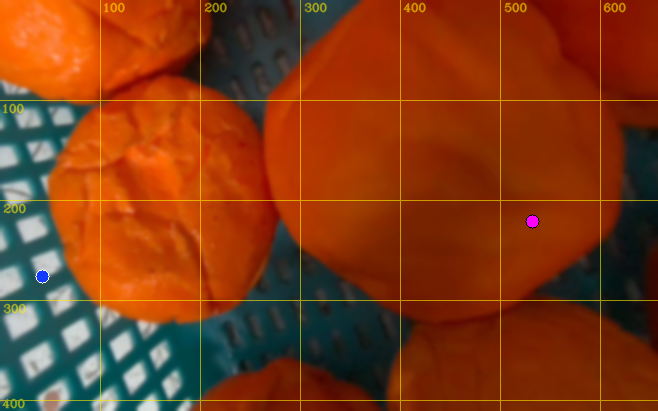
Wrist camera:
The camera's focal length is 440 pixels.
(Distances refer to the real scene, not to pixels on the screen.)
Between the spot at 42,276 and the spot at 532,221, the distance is 120 mm.
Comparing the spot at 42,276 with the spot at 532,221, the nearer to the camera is the spot at 532,221.
